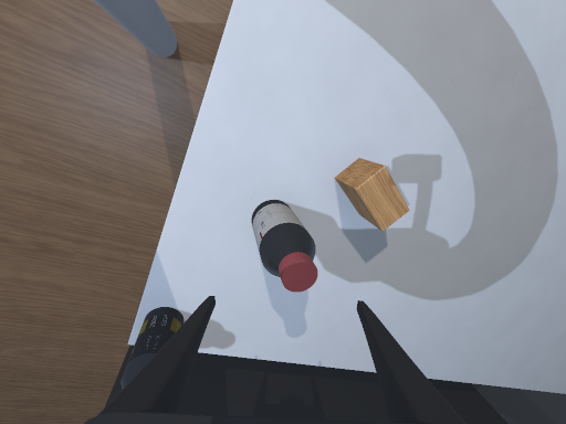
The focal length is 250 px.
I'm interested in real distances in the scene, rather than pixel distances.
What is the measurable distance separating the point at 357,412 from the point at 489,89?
2.370 ft

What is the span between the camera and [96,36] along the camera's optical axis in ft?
2.29

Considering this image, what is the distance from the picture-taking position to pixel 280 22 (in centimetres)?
24.0

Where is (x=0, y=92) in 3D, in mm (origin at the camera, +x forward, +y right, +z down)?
(693, -779, -331)

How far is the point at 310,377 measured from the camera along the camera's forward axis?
0.66 metres

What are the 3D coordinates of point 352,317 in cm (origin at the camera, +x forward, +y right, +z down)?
(40.0, 11.0, 16.8)

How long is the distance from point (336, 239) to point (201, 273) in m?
0.18

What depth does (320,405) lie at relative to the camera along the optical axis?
0.60 m

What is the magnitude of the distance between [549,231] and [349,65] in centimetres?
46.2

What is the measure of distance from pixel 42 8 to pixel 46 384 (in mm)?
1357

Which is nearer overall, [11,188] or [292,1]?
[292,1]

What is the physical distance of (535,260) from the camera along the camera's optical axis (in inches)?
17.76

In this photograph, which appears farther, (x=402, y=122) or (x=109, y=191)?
(x=109, y=191)

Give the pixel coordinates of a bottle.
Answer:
[284, 245]

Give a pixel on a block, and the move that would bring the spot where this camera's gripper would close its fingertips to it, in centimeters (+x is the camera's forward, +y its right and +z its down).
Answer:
[373, 192], offset (11.5, 9.3, -7.4)

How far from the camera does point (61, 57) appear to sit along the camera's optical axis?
2.284 ft

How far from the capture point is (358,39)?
260 millimetres

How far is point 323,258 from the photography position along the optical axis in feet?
1.14

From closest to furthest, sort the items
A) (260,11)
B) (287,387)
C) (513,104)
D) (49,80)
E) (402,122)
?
(260,11)
(402,122)
(513,104)
(287,387)
(49,80)
